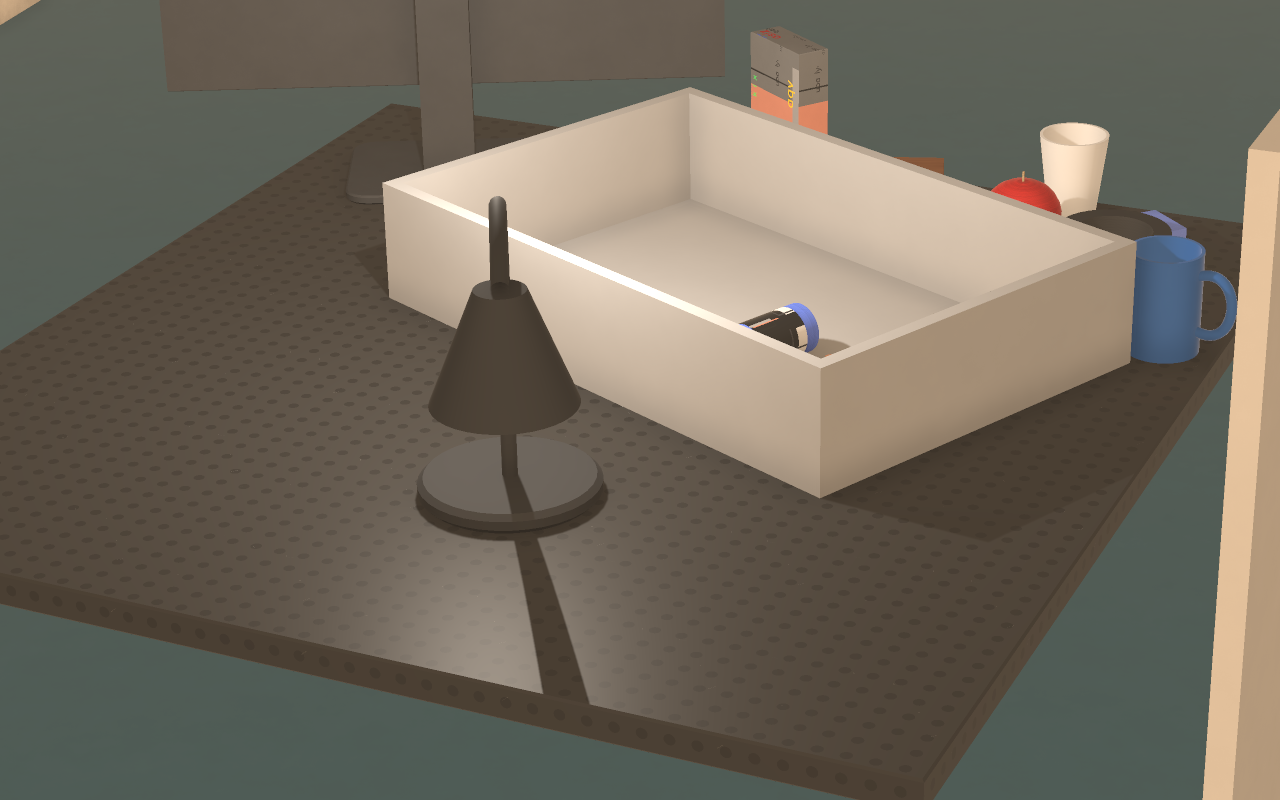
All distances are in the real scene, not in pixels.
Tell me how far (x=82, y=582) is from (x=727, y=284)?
0.794 m

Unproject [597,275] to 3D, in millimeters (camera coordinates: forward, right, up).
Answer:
(2660, -38, 111)

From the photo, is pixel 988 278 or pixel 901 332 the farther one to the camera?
pixel 988 278

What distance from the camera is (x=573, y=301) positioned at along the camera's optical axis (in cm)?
269.9

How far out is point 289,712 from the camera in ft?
13.150

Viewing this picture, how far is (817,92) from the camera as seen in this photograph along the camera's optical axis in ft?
10.049

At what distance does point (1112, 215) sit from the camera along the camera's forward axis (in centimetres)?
295.7

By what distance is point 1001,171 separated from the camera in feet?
19.051

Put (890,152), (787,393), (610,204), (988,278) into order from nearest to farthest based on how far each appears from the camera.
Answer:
(787,393), (988,278), (610,204), (890,152)

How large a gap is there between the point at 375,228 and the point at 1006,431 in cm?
78.5

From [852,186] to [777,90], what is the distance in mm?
188

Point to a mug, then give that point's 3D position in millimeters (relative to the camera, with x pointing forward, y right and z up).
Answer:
[1173,300], at (2724, 486, 91)

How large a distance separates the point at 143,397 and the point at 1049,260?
2.767 feet

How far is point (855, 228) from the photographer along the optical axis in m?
2.964

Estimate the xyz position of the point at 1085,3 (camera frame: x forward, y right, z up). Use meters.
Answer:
(6.767, 1.008, 0.897)

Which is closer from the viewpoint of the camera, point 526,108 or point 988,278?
point 988,278

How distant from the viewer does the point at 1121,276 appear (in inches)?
106.44

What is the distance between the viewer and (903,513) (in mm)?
2488
